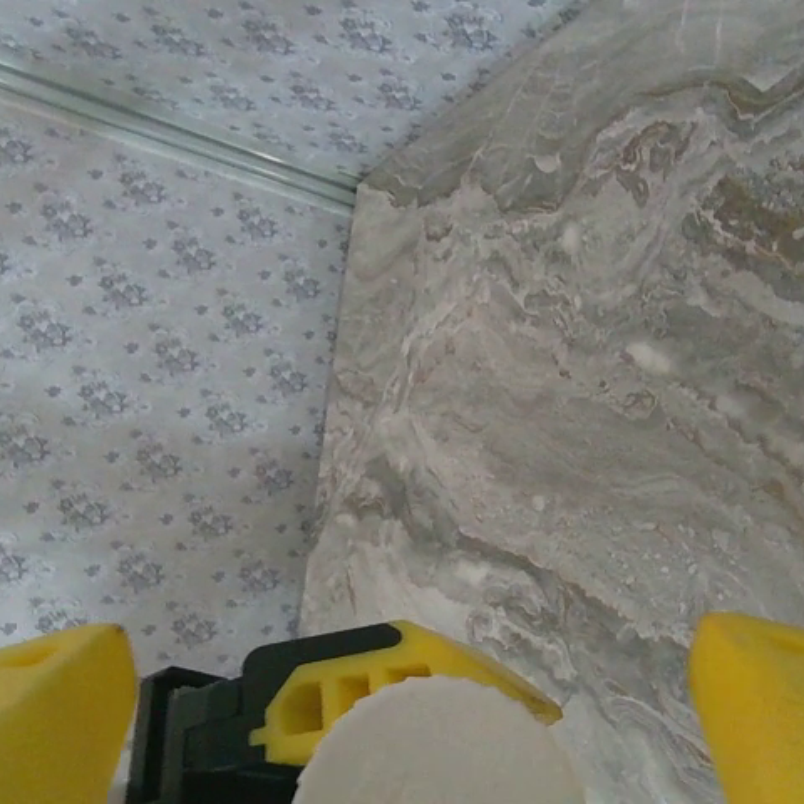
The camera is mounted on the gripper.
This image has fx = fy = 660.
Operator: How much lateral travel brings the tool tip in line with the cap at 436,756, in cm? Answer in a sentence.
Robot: Compared with the fingertips, the cap at 436,756 sits off to the side by 0.3 cm right.
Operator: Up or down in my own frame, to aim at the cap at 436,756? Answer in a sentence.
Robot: To aim directly at the cap at 436,756, the end effector must shift, in its own camera frame, down.
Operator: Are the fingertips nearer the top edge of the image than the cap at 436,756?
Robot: Yes.
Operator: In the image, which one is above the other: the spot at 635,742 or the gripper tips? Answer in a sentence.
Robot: In the image, the gripper tips are above the spot at 635,742.
